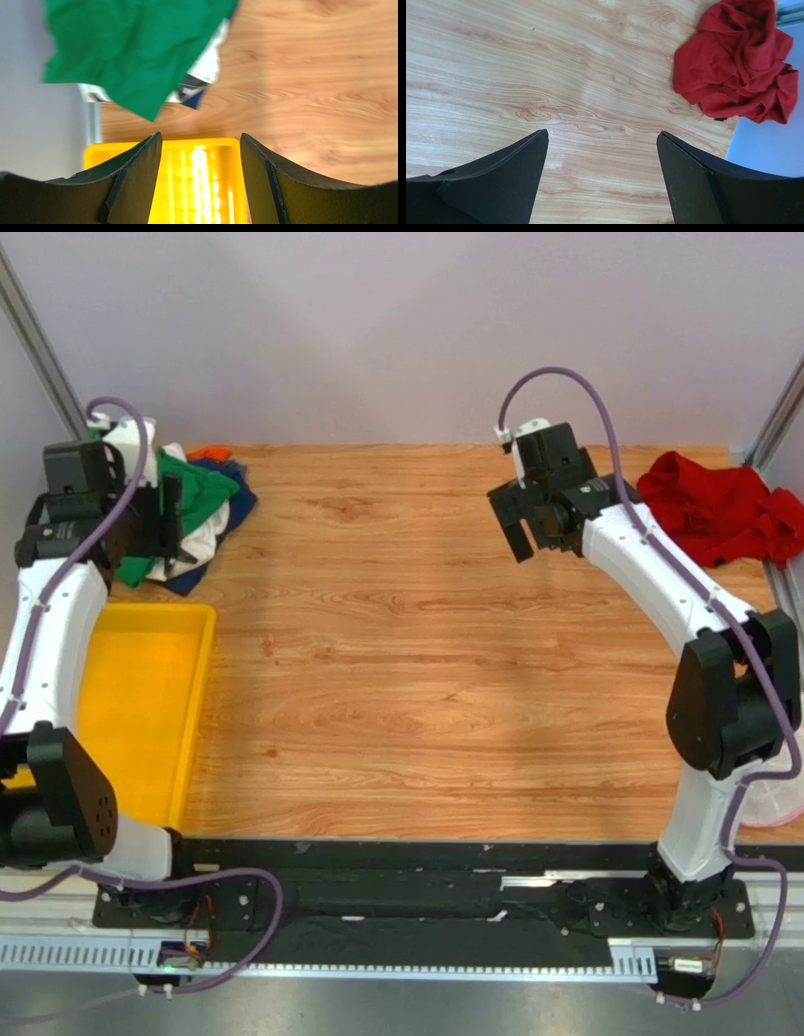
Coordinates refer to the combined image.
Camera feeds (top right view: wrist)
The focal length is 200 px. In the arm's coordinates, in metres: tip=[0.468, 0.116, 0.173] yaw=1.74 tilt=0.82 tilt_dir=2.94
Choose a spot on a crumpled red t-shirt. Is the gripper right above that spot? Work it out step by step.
Crumpled red t-shirt: at (737, 60)
Where the gripper would land: (565, 110)
Gap right in the image ≈ 0.264 m
Gap up in the image ≈ 0.073 m
Image right, in the arm's axes = (cos(yaw), sin(yaw)) = (cos(1.74), sin(1.74)) = (-0.168, 0.986)
Image up, in the arm's axes = (-sin(yaw), cos(yaw)) = (-0.986, -0.168)
Move = gap right × image right + gap up × image up = 0.264 × (-0.168, 0.986) + 0.073 × (-0.986, -0.168) = (-0.116, 0.248) m
Target = tip + move = (0.468, 0.116) + (-0.116, 0.248) = (0.352, 0.364) m
Length of the move = √((-0.116)² + 0.248²) = 0.274 m
Lined up (within 0.02 m)? 0.274 ≥ 0.02, so no
